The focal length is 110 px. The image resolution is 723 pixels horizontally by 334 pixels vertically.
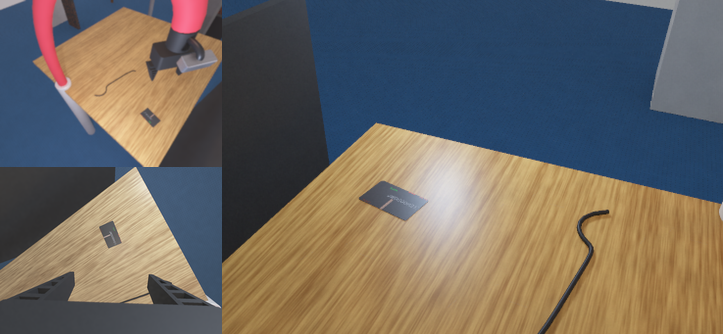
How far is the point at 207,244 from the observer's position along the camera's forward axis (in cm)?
132.0

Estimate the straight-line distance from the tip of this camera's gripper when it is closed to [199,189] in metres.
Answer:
1.554

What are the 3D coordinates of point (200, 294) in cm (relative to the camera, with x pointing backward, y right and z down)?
(-45.6, 36.3, 17.6)

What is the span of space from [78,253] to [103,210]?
18.1 centimetres

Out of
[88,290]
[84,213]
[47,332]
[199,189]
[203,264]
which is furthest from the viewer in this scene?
[203,264]

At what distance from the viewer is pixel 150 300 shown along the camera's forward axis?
0.469 m

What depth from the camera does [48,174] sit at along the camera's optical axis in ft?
1.090

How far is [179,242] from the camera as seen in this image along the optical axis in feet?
4.338

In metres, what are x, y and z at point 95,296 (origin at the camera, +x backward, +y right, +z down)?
(-0.469, -0.066, 0.190)

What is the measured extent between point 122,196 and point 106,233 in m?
0.130

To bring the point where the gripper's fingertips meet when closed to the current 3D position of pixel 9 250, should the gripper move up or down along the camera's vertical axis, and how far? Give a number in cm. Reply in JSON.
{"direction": "up", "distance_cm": 3.2}

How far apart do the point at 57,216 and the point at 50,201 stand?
0.232m

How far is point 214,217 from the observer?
124.4 cm

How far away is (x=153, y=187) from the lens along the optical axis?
1.183m

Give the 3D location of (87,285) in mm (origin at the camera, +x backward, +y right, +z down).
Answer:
(-457, -95, 142)

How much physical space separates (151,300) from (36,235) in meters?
0.809

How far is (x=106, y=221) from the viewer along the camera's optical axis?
0.392m

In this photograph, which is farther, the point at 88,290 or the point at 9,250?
the point at 9,250

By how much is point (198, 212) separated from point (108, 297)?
1376mm

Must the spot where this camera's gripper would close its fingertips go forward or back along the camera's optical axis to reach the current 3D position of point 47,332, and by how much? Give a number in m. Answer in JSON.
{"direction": "back", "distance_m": 0.086}

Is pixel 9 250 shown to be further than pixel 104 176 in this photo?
Yes

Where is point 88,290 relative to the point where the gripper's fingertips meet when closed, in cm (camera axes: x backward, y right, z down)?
(-34.2, -9.2, 13.3)

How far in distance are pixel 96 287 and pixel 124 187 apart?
0.381 m

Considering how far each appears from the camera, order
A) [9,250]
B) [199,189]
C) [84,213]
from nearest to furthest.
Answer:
[84,213] → [9,250] → [199,189]

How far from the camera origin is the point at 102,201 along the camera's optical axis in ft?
1.236

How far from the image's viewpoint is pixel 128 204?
37.7 centimetres

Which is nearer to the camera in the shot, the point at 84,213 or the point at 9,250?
the point at 84,213
